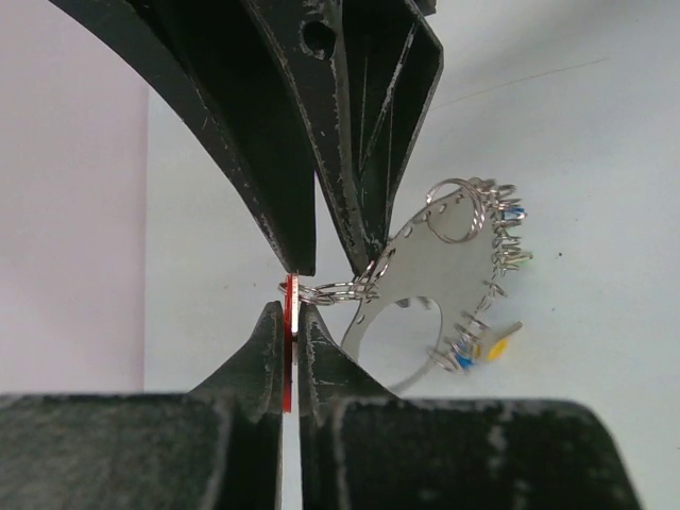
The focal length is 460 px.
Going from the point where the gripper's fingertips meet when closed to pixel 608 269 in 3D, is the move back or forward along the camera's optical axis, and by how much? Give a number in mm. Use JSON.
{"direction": "forward", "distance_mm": 177}

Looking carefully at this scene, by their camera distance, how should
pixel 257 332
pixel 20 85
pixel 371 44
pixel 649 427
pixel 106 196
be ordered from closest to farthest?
pixel 257 332
pixel 371 44
pixel 649 427
pixel 20 85
pixel 106 196

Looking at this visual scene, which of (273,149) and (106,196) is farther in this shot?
(106,196)

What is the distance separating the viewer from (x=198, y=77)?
12.6cm

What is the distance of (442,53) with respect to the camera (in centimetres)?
15.7

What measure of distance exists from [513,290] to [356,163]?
0.263 meters

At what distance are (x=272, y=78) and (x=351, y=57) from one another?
3.0cm

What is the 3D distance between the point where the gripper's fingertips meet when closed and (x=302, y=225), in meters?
0.035

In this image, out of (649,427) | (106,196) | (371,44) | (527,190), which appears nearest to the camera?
(371,44)

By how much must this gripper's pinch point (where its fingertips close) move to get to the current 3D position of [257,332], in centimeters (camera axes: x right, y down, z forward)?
(-0.6, 0.0, -3.5)

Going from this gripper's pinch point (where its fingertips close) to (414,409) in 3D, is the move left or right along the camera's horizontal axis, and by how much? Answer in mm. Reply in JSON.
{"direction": "right", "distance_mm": 21}

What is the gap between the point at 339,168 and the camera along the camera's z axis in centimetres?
13.2

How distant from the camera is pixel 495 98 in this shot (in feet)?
1.239

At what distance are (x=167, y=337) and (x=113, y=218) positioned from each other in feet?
0.649

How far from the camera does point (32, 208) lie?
0.570 meters

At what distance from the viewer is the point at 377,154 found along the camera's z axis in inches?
5.87

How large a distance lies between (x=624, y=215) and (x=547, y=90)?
107 mm

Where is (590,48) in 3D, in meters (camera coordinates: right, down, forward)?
(0.177, -0.148, 0.341)

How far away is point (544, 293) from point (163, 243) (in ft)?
1.697

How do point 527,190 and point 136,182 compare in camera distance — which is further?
point 136,182

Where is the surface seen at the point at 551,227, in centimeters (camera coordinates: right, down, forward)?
(15.3, -2.0, 34.7)

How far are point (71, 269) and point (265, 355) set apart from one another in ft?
2.048

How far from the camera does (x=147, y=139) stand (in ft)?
2.301

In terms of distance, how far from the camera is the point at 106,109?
2.166 ft

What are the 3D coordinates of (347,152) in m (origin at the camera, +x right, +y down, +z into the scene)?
(0.002, -0.029, 0.130)

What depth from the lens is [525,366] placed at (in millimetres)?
352

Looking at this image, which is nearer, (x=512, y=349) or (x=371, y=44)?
(x=371, y=44)
